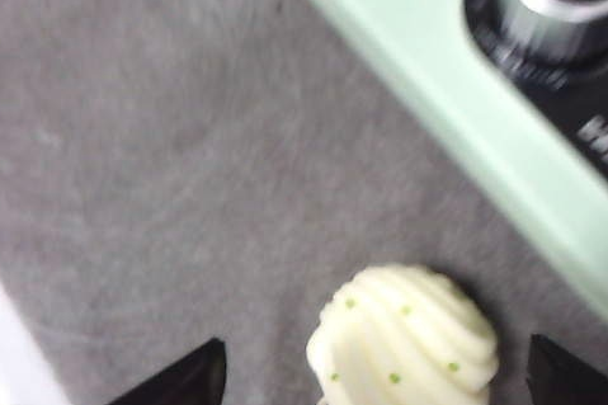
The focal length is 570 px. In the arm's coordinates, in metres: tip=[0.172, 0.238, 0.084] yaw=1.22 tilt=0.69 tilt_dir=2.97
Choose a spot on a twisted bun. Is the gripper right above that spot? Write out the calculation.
Twisted bun: pixel (404, 363)
Going straight down, the gripper lands at: (396, 365)
Error right in the picture ≈ 0.002 m
Error up in the picture ≈ 0.001 m
Picture right, in the arm's axes = (cos(yaw), sin(yaw)) = (cos(1.22), sin(1.22)) = (0.344, 0.939)
Picture up, in the arm's axes = (-sin(yaw), cos(yaw)) = (-0.939, 0.344)
Move = error right * picture right + error up * picture up = 0.002 * (0.344, 0.939) + 0.001 * (-0.939, 0.344) = (0.000, 0.002) m
Target = tip + move = (0.172, 0.238) + (0.000, 0.002) = (0.172, 0.240) m
Length of the move = sqrt(0.000^2 + 0.002^2) = 0.002 m
Lined up (within 0.02 m)? 0.002 < 0.02, so yes
